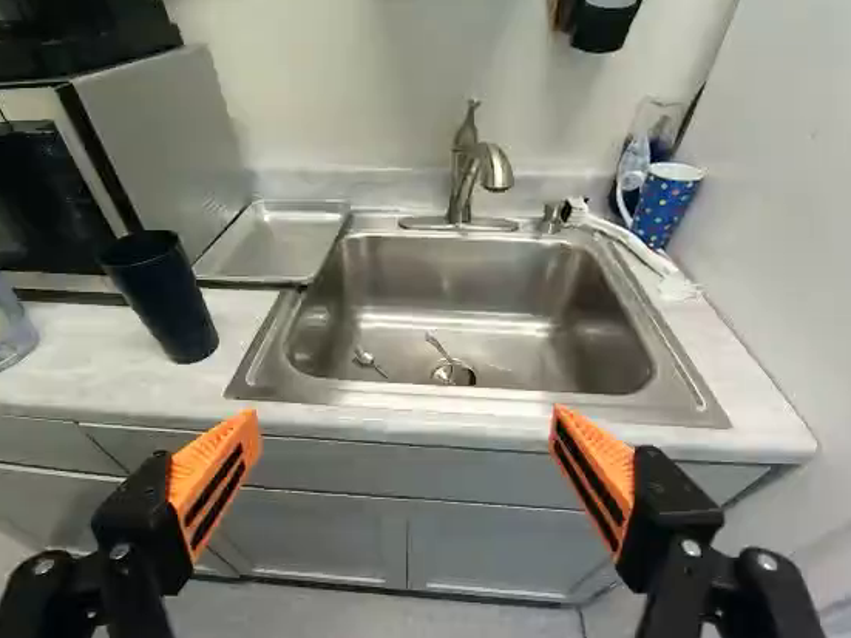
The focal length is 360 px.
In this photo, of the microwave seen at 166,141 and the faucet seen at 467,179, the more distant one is the faucet.
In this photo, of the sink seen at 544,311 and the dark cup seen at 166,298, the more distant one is the sink.
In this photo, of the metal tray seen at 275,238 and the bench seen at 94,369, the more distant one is the metal tray.
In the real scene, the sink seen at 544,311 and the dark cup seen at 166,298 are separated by 68.0cm, point to point.
